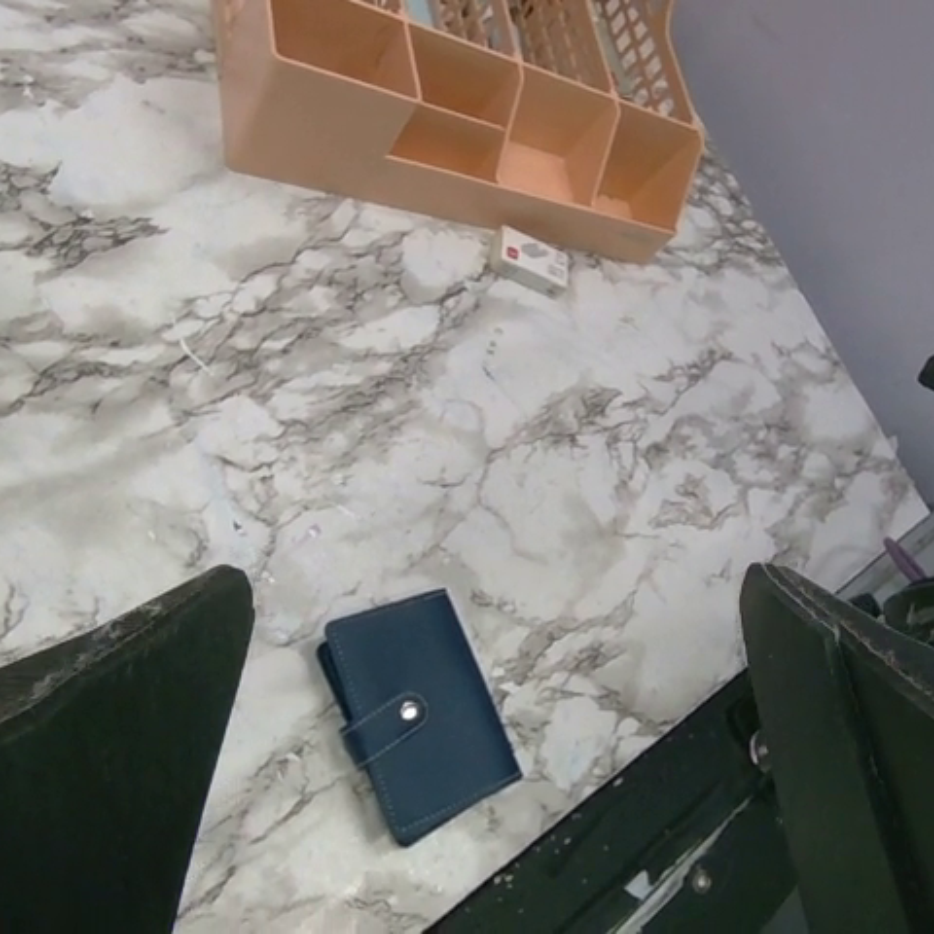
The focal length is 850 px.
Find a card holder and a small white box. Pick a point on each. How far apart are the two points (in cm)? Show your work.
Card holder: at (427, 740), depth ≈ 40.2 cm
Small white box: at (530, 261), depth ≈ 57.5 cm
Gap across the image ≈ 27.7 cm
Depth gap = 57.5 − 40.2 = 17.3 cm
Total distance = √(gap across the image² + depth gap²) = √(27.7² + 17.3²) = 32.7 cm
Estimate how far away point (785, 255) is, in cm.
83.8
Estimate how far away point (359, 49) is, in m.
0.49
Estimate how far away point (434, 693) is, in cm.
41.4
